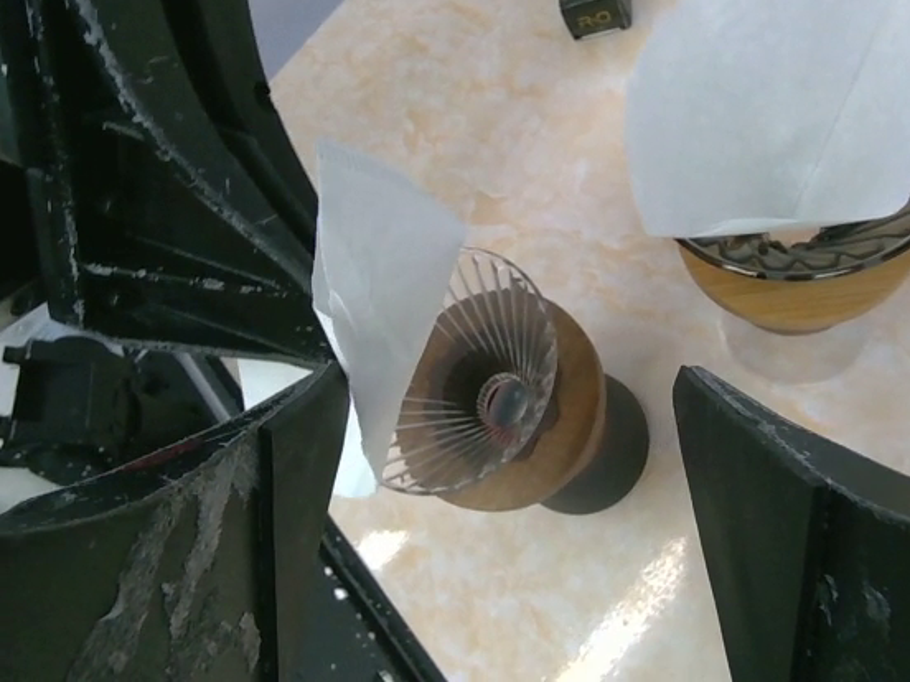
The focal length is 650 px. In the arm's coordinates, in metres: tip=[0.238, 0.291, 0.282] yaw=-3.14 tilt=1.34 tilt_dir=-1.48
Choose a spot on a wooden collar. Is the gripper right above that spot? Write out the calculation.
Wooden collar: pixel (576, 402)
Where the gripper would land: (677, 514)
Error right in the image ≈ -0.020 m
Error up in the image ≈ 0.031 m
Image right, in the arm's axes = (cos(yaw), sin(yaw)) = (cos(-3.14), sin(-3.14)) = (-1.000, -0.002)
Image up, in the arm's axes = (-sin(yaw), cos(yaw)) = (0.002, -1.000)
Move = error right × image right + error up × image up = -0.020 × (-1.000, -0.002) + 0.031 × (0.002, -1.000) = (0.020, -0.031) m
Goal = tip + move = (0.238, 0.291) + (0.020, -0.031) = (0.258, 0.260) m
Distance to move = √(0.020² + (-0.031)²) = 0.037 m
Lined up (within 0.02 m)? 0.037 ≥ 0.02, so no
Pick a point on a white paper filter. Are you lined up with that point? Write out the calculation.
White paper filter: pixel (800, 89)
Where the gripper would land: (677, 514)
Error right in the image ≈ 0.078 m
Error up in the image ≈ 0.093 m
Image right, in the arm's axes = (cos(yaw), sin(yaw)) = (cos(-3.14), sin(-3.14)) = (-1.000, -0.002)
Image up, in the arm's axes = (-sin(yaw), cos(yaw)) = (0.002, -1.000)
Move = error right × image right + error up × image up = 0.078 × (-1.000, -0.002) + 0.093 × (0.002, -1.000) = (-0.078, -0.093) m
Goal = tip + move = (0.238, 0.291) + (-0.078, -0.093) = (0.160, 0.198) m
Distance to move = √((-0.078)² + (-0.093)²) = 0.121 m
Lined up (within 0.02 m)? 0.121 ≥ 0.02, so no
